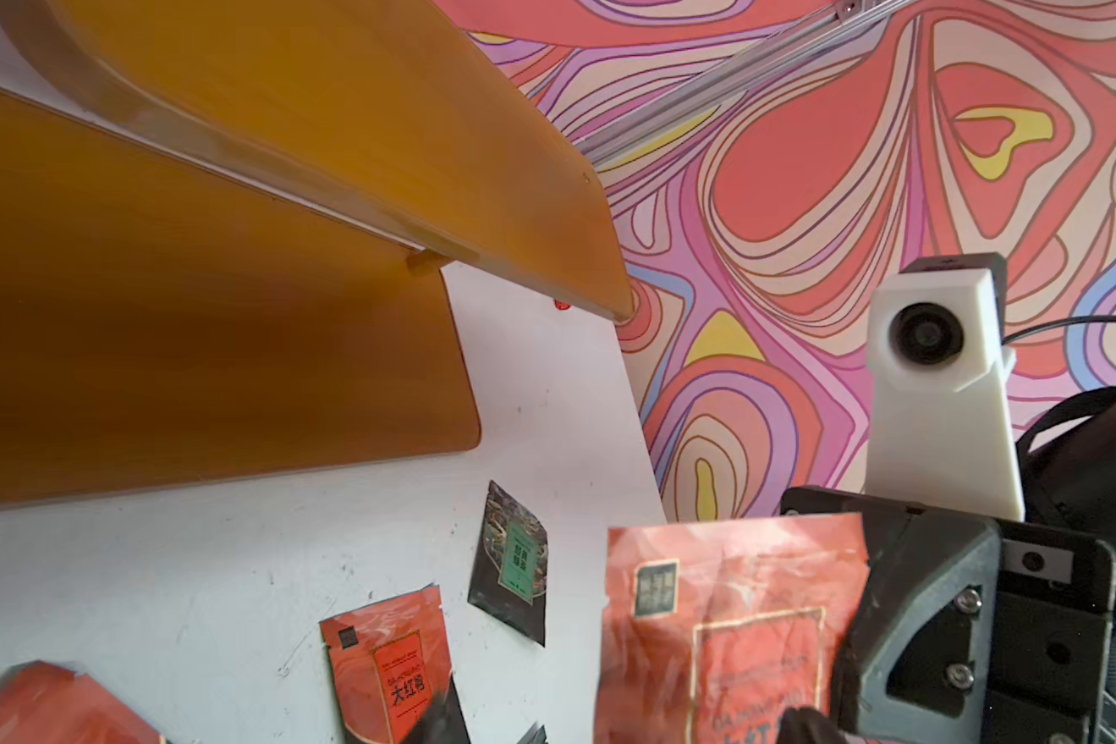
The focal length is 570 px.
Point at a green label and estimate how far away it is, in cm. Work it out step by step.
Pixel: (522, 551)
Edges: (516, 594), (524, 525)
Span in the image = sqrt((524 - 516)^2 + (594 - 525)^2) = 69 px
True span: about 4.8 cm
Distance from the camera = focal length * true span / span in the image = 570 * 4.8 / 69 = 39.7 cm
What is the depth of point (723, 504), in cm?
80.7
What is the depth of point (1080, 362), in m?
0.657
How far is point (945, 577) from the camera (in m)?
0.153
